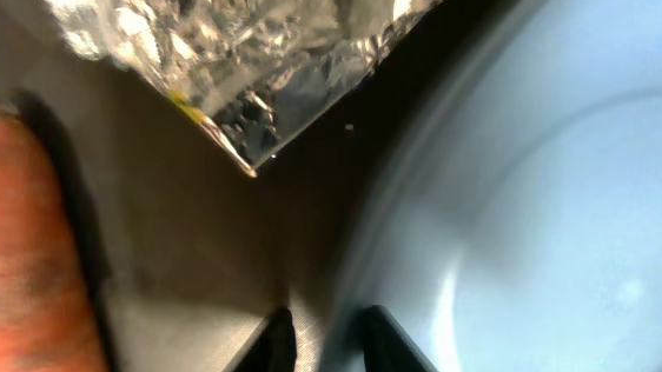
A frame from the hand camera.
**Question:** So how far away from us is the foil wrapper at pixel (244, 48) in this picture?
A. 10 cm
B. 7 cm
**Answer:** B.

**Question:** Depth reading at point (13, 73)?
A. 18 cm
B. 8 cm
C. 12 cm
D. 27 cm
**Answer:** B.

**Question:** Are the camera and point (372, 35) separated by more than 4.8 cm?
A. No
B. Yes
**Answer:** B.

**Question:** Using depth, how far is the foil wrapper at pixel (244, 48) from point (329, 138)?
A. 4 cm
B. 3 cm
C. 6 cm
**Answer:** B.

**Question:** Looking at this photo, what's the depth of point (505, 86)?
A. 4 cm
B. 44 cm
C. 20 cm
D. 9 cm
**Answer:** D.

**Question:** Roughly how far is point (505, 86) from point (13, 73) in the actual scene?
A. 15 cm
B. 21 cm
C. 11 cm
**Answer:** C.

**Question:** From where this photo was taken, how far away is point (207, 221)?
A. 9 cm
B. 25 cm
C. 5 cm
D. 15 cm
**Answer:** A.

